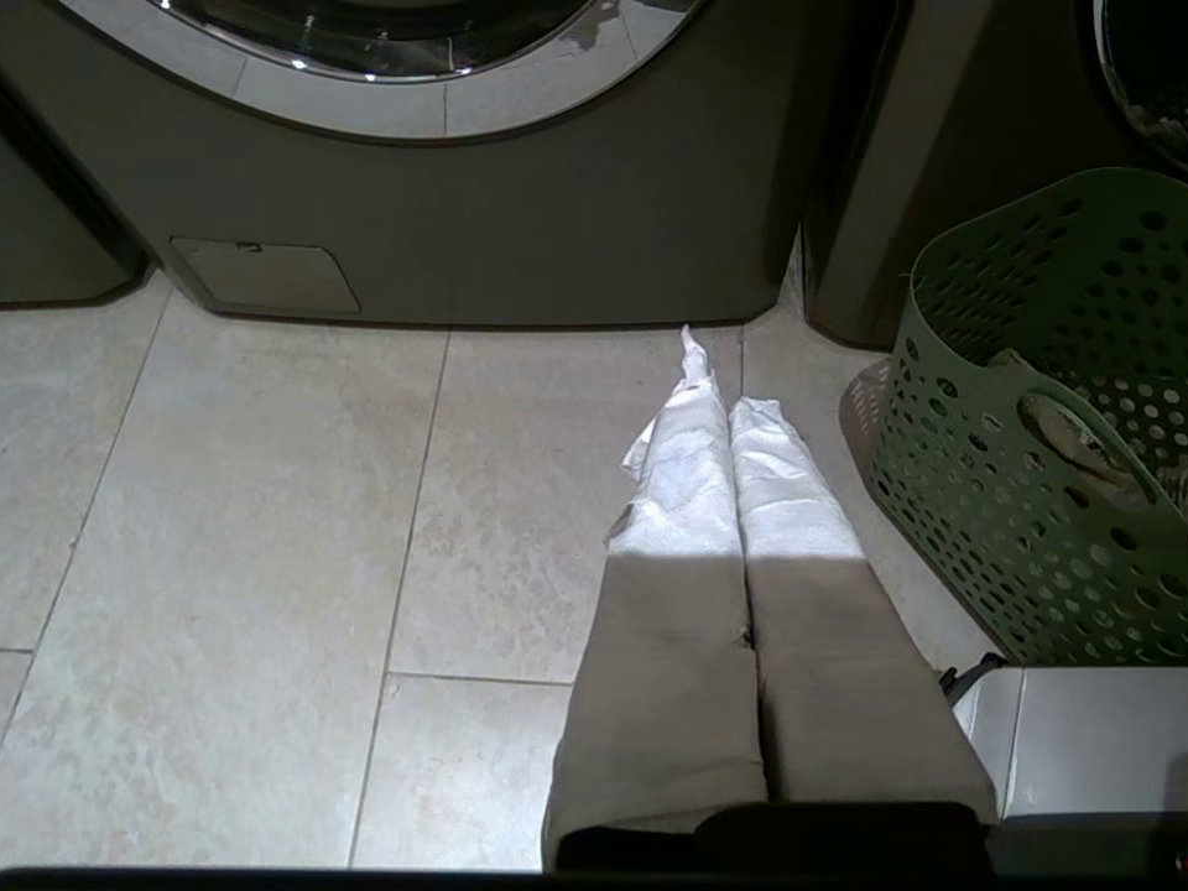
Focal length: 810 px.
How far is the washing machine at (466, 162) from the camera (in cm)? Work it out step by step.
Physical span ~ 63.2 cm
Endpoints: (76, 162), (813, 162)
Span in pixels = 813 - 76 = 737 px
Distance from the camera = focal length * physical span / span in pixels = 810 * 63.2 / 737 = 69.5 cm
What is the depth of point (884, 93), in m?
0.631
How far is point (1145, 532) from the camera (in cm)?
50.2
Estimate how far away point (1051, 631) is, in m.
0.672
